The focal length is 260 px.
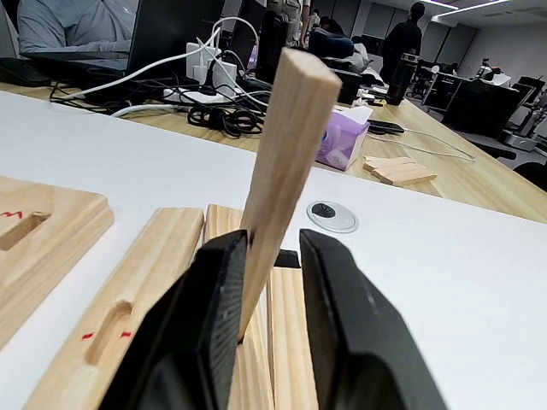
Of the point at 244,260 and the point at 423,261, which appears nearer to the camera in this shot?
the point at 244,260

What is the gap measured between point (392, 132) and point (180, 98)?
52.8 centimetres

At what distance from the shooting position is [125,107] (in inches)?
17.40

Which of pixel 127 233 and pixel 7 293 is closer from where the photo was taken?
pixel 7 293

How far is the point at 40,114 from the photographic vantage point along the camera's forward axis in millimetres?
347

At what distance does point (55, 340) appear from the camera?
13.3cm

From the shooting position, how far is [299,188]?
0.09m

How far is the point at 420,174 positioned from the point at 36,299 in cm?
49.6

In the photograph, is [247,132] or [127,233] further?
[247,132]

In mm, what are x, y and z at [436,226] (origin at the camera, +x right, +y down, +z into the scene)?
(191, 8, 305)

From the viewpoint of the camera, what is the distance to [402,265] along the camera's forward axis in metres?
0.24

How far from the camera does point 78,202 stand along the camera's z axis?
0.613 ft

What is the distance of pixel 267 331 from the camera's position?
0.505 feet

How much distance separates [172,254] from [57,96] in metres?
0.47

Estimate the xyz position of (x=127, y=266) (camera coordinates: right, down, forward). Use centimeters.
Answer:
(-8.5, 2.7, 15.1)

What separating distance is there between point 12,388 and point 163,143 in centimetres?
29.3

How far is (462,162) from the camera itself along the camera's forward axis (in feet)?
1.89

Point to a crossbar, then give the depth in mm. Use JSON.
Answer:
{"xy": [285, 127], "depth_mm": 76}
